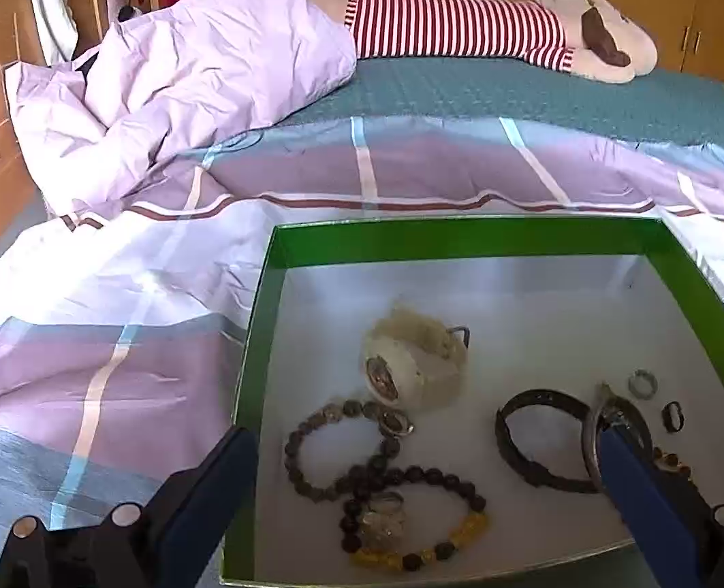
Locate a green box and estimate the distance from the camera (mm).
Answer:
(461, 235), 264 mm

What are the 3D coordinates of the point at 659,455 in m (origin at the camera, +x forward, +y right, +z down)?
(0.191, 0.175, 0.098)

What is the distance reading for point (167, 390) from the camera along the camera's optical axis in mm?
260

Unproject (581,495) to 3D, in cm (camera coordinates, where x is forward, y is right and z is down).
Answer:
(18.8, 11.7, 11.2)

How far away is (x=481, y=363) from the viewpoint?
0.853 ft

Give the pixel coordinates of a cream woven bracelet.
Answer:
[419, 360]

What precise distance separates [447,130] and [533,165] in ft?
0.408

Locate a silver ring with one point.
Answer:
[641, 384]

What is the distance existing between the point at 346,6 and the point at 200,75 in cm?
46.4

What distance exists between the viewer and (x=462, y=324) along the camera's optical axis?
0.283 m

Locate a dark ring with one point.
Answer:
(673, 417)

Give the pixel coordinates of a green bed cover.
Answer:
[631, 94]

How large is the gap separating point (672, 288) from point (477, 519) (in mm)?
208

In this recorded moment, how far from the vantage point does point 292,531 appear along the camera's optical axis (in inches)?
7.61

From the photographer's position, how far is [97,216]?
0.410m

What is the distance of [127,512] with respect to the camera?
6.7 cm

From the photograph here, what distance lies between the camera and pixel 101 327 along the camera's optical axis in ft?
1.023

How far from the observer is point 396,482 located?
208mm

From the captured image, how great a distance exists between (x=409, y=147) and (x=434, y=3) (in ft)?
1.951

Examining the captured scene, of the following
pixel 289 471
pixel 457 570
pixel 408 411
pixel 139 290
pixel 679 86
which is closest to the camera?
pixel 457 570

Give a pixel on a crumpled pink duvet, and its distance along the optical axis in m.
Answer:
(188, 75), 0.497 m

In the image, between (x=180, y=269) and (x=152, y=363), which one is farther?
(x=180, y=269)

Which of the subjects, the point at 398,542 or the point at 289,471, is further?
the point at 289,471
